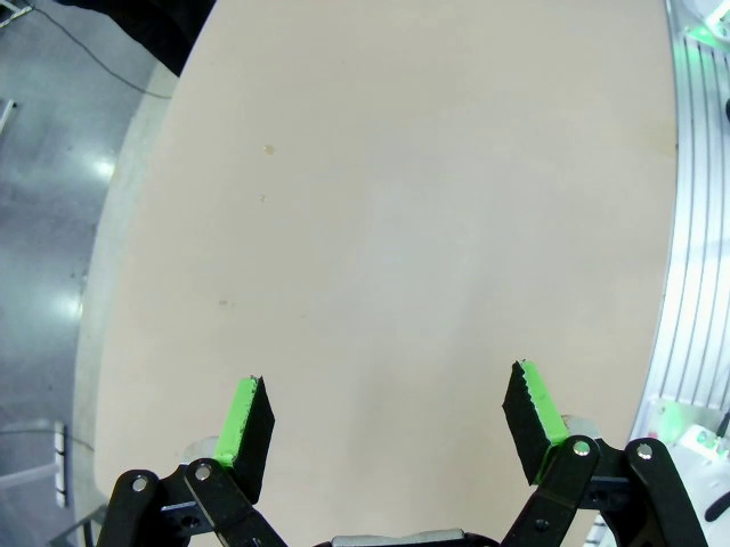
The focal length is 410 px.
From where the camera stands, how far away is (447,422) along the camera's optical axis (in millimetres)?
367

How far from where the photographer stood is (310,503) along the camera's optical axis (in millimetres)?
388

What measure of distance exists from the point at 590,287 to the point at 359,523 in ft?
1.07

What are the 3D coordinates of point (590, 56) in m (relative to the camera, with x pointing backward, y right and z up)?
(-0.360, 0.247, 0.245)

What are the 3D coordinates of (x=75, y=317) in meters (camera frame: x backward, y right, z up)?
(-1.640, -1.384, -0.181)

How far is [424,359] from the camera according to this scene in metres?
0.38

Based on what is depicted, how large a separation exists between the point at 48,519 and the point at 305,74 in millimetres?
2708

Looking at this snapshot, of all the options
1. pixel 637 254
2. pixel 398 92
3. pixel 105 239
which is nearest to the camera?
pixel 637 254

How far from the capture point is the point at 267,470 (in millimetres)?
402

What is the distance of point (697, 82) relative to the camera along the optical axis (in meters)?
0.45

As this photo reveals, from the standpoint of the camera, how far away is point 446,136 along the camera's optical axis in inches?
15.30

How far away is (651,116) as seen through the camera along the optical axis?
342mm

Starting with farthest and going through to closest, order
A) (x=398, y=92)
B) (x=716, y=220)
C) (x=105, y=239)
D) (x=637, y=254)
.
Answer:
(x=105, y=239) > (x=716, y=220) > (x=398, y=92) > (x=637, y=254)

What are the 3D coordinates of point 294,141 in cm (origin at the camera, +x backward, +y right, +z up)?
(-42.3, -7.5, 14.8)

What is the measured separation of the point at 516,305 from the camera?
362 millimetres

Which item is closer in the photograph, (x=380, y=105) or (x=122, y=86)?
(x=380, y=105)

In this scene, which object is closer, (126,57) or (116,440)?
(116,440)

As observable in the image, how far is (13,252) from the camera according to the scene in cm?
181.0

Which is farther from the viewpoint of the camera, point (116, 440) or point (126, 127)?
point (126, 127)

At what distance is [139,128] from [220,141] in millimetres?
1554

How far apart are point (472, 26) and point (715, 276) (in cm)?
46.7

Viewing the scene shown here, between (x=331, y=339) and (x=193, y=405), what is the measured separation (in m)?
0.18

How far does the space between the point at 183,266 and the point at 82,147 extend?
1.89 m
